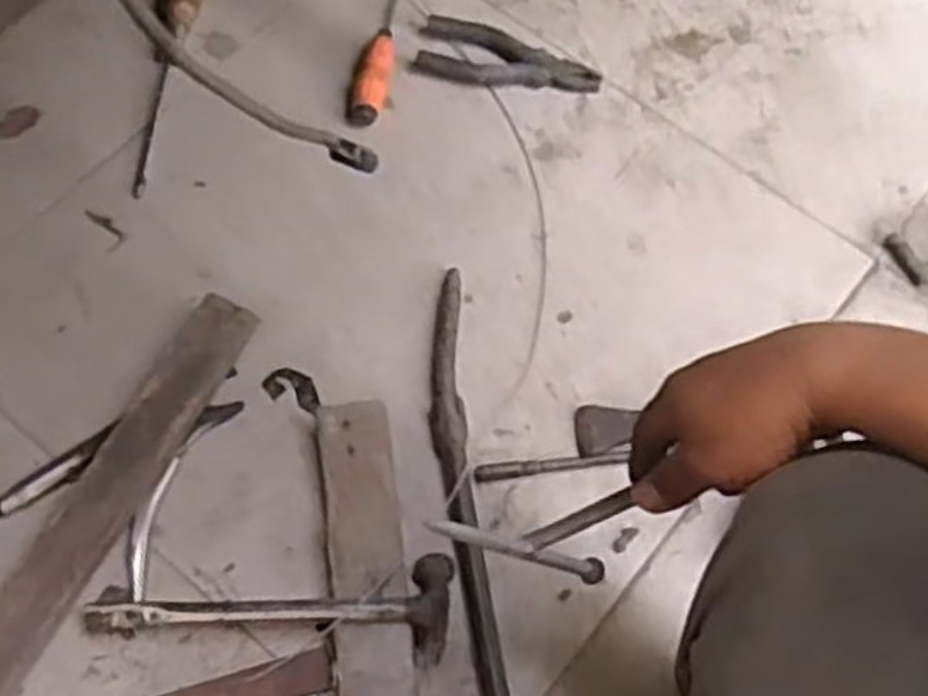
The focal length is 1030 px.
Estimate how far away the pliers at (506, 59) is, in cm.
99.9
